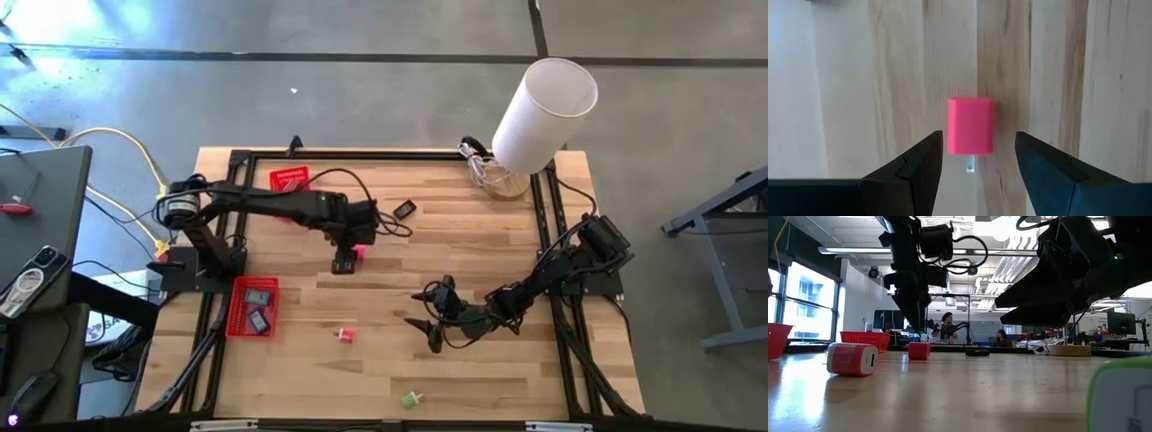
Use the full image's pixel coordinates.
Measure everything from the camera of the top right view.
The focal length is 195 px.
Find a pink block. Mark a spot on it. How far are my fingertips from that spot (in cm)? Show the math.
Where the fingertips would meet: at (979, 143), depth ≈ 11.0 cm
Pink block: at (971, 125), depth ≈ 13.2 cm
Forward = object depth - fingertip depth = 13.2 - 11.0 = 2.2 cm
Right of the fingertips ≈ -0.3 cm
Down from the fingertips ≈ -0.8 cm
Straight-line distance = √(forward² + right² + down²) = √(2.2² + (-0.3)² + (-0.8)²) = 2.4 cm
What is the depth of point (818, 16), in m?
0.158
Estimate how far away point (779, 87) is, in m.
0.166
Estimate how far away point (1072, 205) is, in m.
0.060
